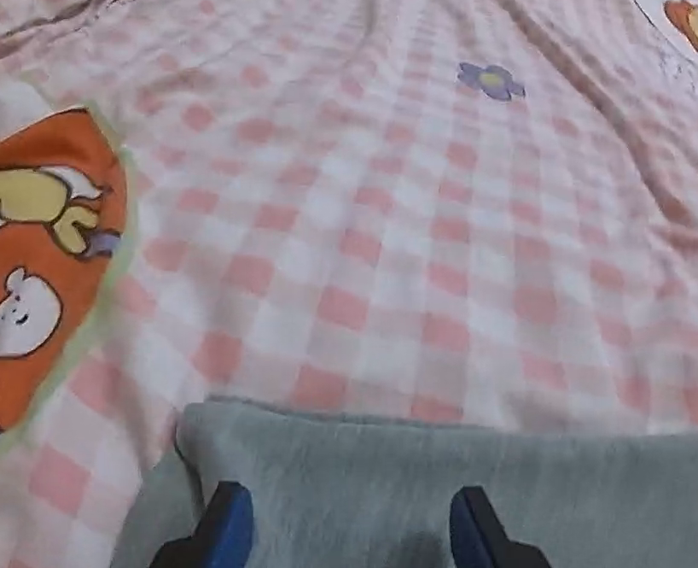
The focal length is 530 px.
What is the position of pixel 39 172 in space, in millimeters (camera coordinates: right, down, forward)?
(-158, -63, 233)

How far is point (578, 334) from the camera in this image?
19.2 centimetres

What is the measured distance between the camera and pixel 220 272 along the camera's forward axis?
7.57 inches

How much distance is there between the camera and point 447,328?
18.4 cm

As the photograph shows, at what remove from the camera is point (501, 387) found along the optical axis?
168 millimetres

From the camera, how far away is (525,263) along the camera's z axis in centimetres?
22.0

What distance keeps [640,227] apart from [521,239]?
0.292ft

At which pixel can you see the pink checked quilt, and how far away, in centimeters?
(412, 163), 26.6 centimeters

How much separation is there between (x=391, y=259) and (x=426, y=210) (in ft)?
0.14

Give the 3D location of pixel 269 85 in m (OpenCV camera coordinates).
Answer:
(-0.049, -0.125, 0.310)

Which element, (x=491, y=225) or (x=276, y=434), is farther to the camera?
(x=491, y=225)

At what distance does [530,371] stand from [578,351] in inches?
1.05

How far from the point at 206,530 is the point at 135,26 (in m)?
0.43

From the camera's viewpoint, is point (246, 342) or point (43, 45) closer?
point (246, 342)

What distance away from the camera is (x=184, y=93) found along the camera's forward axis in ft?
0.96

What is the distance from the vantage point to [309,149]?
0.26 m

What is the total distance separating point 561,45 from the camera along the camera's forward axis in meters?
0.46

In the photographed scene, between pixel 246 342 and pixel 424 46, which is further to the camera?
pixel 424 46
